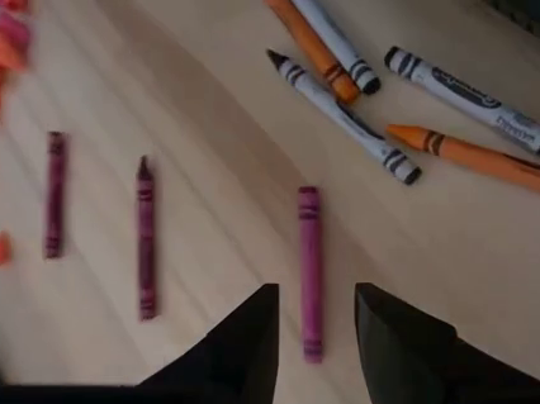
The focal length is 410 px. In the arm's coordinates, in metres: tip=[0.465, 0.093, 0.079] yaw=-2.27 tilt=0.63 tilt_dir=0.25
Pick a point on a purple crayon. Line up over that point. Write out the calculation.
Purple crayon: at (311, 271)
Going straight down, the gripper lands at: (402, 277)
Gap right in the picture ≈ -0.039 m
Gap up in the picture ≈ 0.001 m
Picture right, in the arm's axes = (cos(yaw), sin(yaw)) = (cos(-2.27), sin(-2.27)) = (-0.644, -0.765)
Picture up, in the arm's axes = (-sin(yaw), cos(yaw)) = (0.765, -0.644)
Move = gap right * picture right + gap up * picture up = -0.039 * (-0.644, -0.765) + 0.001 * (0.765, -0.644) = (0.026, 0.029) m
New position = tip + move = (0.465, 0.093) + (0.026, 0.029) = (0.491, 0.122) m
Length of the move = sqrt(0.026^2 + 0.029^2) = 0.039 m
Lined up to begin with (within 0.02 m)? 0.039 >= 0.02, so no
